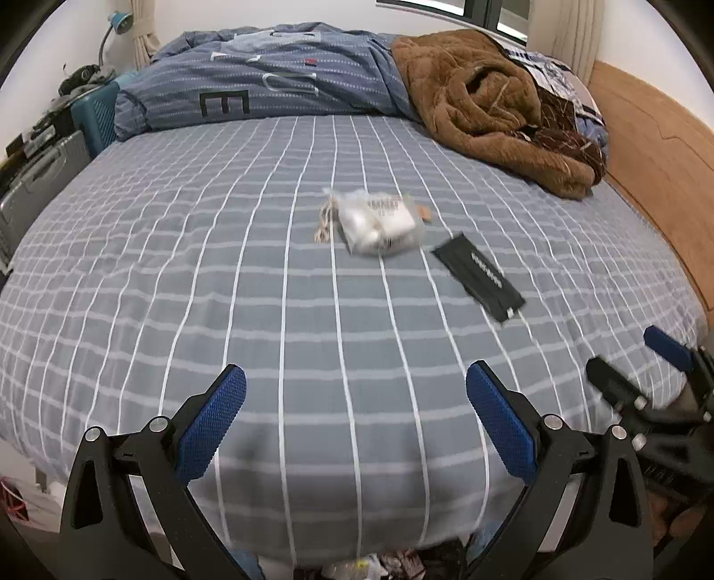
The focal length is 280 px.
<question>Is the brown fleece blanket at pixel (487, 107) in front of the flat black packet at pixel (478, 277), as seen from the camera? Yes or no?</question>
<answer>No.</answer>
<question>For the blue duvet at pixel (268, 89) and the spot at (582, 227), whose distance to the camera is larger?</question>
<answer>The blue duvet at pixel (268, 89).</answer>
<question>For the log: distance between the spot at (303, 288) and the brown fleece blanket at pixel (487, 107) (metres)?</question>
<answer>0.68 metres.</answer>
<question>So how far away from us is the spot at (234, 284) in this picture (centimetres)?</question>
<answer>25 centimetres.</answer>
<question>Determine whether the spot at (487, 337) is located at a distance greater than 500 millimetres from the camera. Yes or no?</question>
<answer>No.</answer>
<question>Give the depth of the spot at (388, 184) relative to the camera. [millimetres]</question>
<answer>402 millimetres.</answer>
